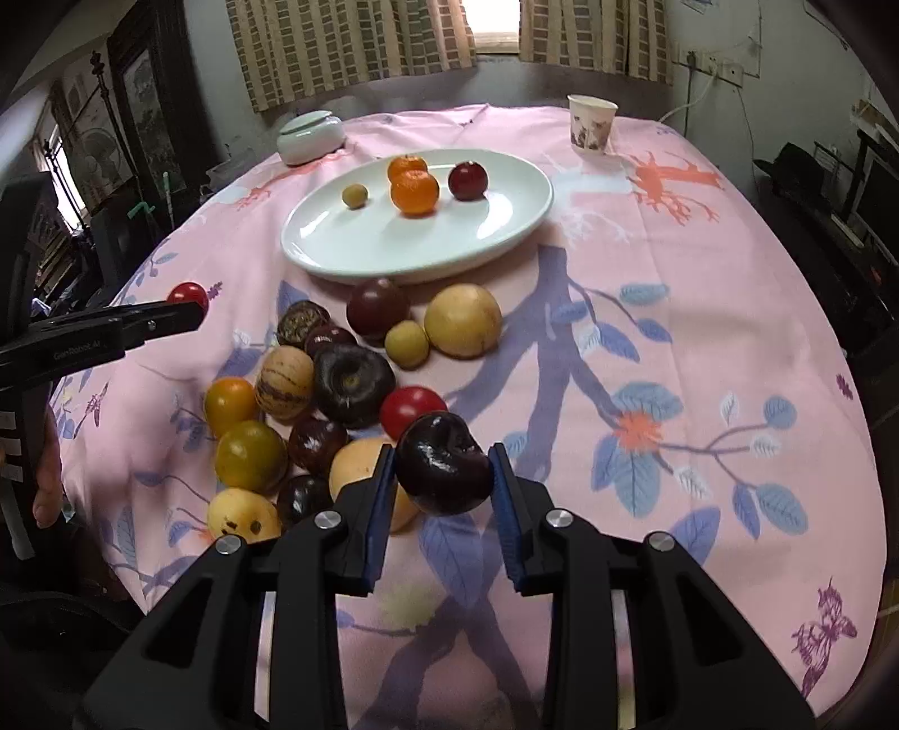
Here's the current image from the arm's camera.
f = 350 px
**Laying a cloth over one half of the frame, right or left, which half leaves the paper cup covered?**
right

**Which way should I slide the crop box to centre the paper cup, left or right?**
right

**Cutting away the image from the top down, is the paper cup gone before the pale yellow-tan round fruit at pixel (463, 320)?**
yes

**If the items were numbered upward starting from the bottom of the picture, which of the pale yellow-tan round fruit at pixel (463, 320) or the paper cup gets the larger number?**
the paper cup

